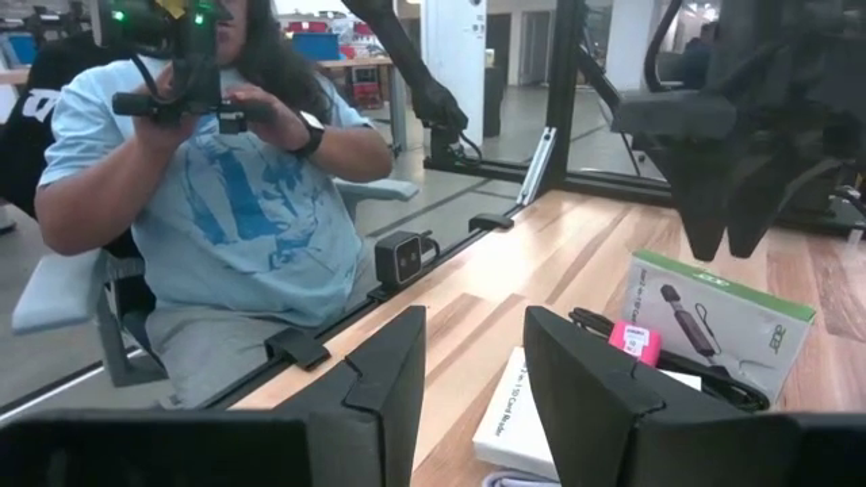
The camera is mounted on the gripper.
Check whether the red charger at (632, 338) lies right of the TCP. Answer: yes
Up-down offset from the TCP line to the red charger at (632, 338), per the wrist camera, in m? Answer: down by 0.118
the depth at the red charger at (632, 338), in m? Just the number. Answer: 0.316
